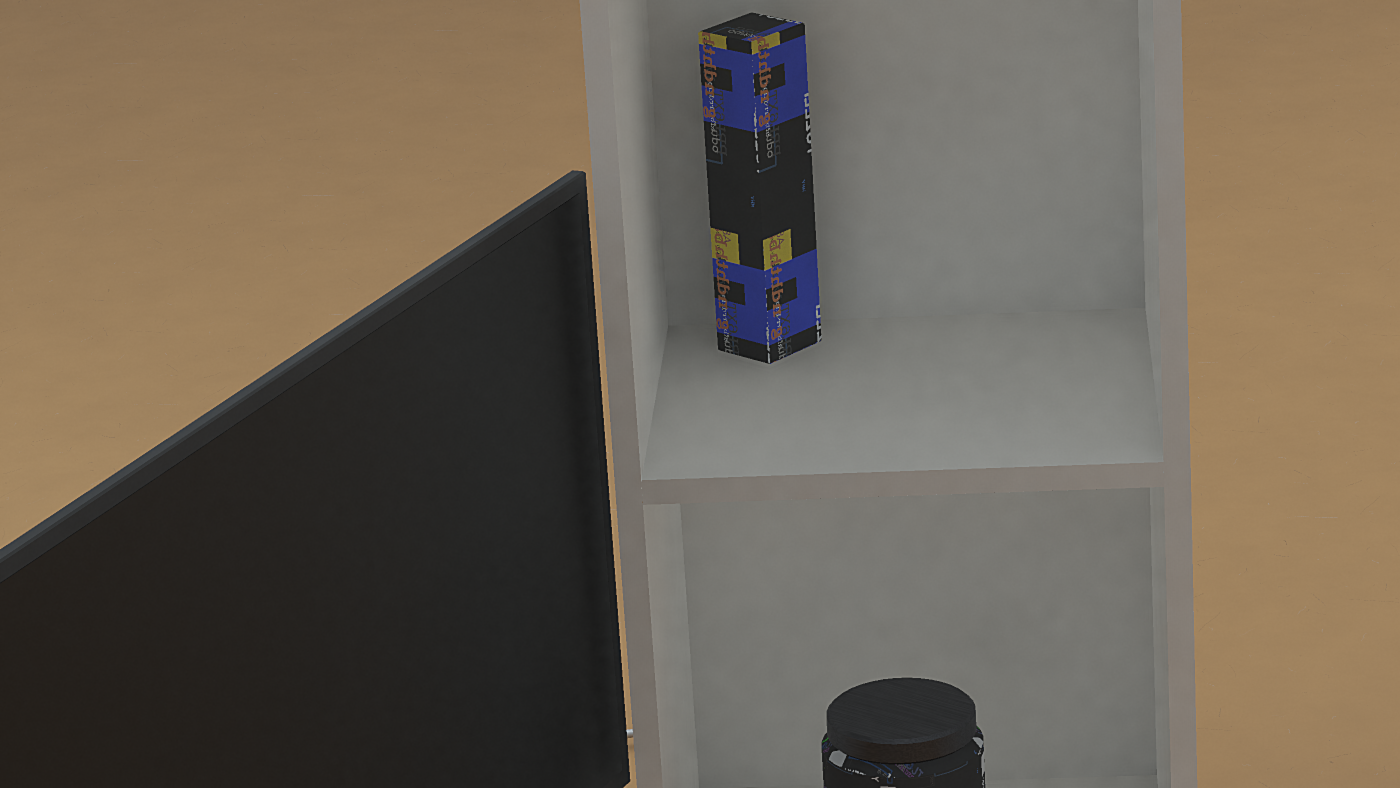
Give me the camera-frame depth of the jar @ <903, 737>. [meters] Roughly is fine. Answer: I'd say 2.3 m.
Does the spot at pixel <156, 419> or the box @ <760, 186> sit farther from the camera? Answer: The spot at pixel <156, 419> is more distant.
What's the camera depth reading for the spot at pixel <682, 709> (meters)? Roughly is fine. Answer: Roughly 2.5 m from the viewpoint.
